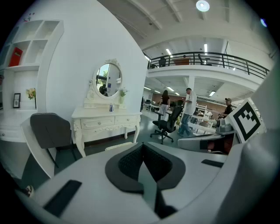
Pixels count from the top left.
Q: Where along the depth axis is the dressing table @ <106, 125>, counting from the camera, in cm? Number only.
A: 75.7
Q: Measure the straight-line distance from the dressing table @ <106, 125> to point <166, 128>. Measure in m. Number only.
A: 1.275
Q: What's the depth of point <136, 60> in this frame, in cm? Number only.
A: 123.4
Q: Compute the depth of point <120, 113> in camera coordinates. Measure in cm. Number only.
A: 86.1
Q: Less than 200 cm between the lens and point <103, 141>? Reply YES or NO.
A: YES.
